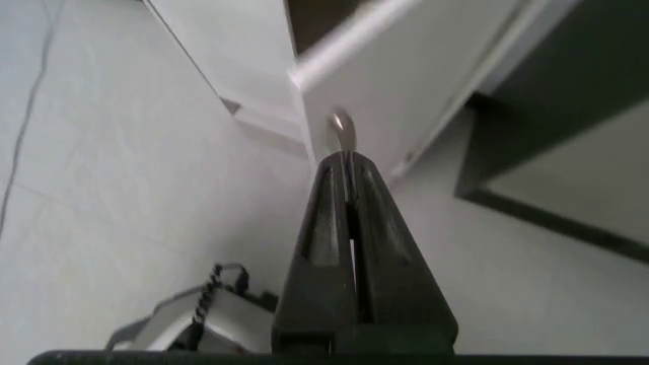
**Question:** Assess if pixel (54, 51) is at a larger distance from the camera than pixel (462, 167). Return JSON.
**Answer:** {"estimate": true}

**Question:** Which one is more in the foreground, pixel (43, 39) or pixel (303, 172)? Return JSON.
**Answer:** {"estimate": "pixel (303, 172)"}

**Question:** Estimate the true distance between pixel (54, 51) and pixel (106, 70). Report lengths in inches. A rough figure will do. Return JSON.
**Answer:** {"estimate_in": 9}

